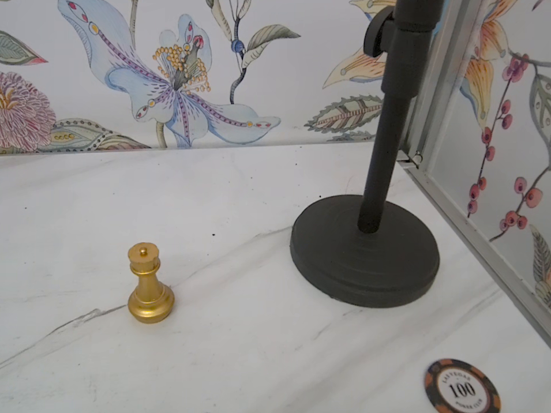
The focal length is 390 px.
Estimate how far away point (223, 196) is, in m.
0.363
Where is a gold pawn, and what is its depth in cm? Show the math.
Pixel: (150, 300)
Endpoints: (150, 243), (150, 323)
Size in the image = 323 - 243 = 80 px
Actual size ≈ 4.9 cm
Distance from the camera = focal length × actual size / size in the image = 390 × 4.9 / 80 = 23.9 cm
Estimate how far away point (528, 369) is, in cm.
23.9
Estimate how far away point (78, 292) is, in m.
0.267
